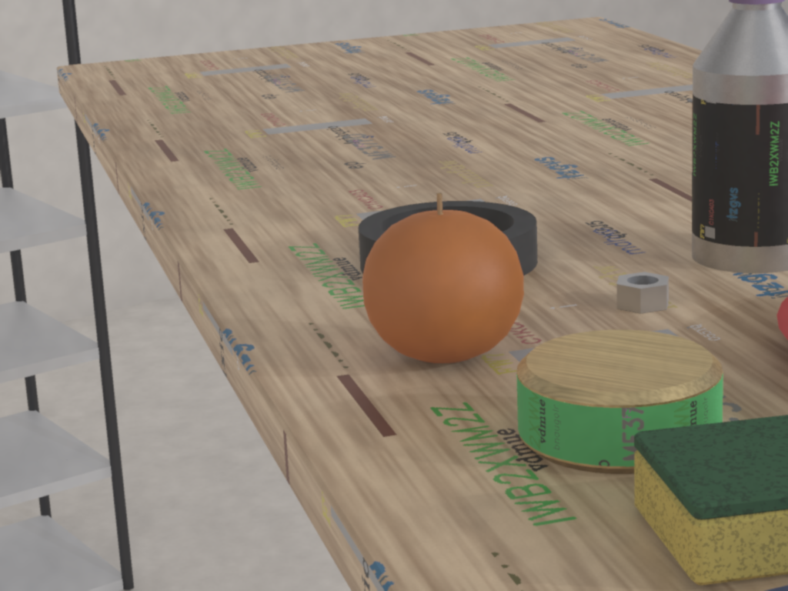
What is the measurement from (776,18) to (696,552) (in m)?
0.417

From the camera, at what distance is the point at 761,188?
928mm

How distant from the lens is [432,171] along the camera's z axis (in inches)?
47.40

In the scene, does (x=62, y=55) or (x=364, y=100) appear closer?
(x=364, y=100)

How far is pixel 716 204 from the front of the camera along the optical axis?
94.1cm

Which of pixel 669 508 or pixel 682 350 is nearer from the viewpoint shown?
pixel 669 508

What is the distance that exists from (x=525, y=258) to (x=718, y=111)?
13.1cm

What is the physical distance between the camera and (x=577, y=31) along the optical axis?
175.8 centimetres

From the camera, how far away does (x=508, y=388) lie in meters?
0.791

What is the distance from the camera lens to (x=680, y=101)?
4.588 feet

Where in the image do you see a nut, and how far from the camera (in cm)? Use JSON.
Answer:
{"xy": [642, 292], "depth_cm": 88.2}

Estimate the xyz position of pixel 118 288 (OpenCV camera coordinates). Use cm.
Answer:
(-57.4, -1.4, 359.9)

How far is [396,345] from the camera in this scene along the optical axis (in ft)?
2.663

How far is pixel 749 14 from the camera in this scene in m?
0.921

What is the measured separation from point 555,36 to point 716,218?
2.700 ft

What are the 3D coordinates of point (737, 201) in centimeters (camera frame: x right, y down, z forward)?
(18.5, -5.1, 93.3)

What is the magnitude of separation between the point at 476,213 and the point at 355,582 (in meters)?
0.396

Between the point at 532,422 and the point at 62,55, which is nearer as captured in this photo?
the point at 532,422
